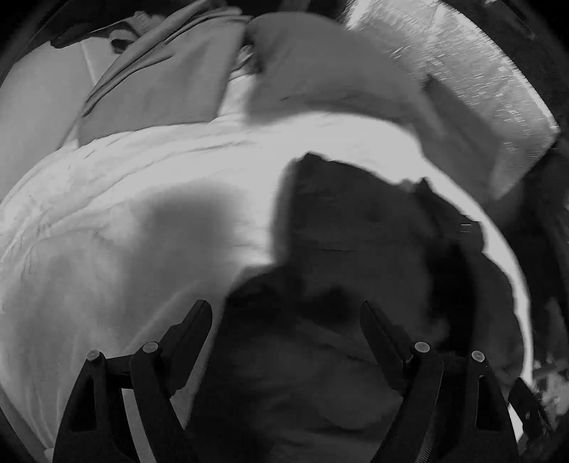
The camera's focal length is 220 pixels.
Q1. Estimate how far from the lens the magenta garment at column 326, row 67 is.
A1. 0.231 meters

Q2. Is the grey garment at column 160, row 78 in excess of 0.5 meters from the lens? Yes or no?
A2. no

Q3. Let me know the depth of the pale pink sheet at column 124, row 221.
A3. 0.174 meters

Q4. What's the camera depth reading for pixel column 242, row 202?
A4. 0.219 meters

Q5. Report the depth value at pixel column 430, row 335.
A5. 0.139 meters

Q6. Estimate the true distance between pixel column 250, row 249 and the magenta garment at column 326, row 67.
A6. 0.274 meters

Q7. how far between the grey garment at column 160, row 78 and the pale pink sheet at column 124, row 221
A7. 0.278 meters

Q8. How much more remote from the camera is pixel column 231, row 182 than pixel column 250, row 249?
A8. 0.035 meters

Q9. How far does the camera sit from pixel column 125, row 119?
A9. 0.239 meters

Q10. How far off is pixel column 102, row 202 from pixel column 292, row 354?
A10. 0.248 meters

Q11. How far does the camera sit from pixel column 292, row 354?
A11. 0.139 meters

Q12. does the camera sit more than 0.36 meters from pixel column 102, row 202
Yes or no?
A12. no

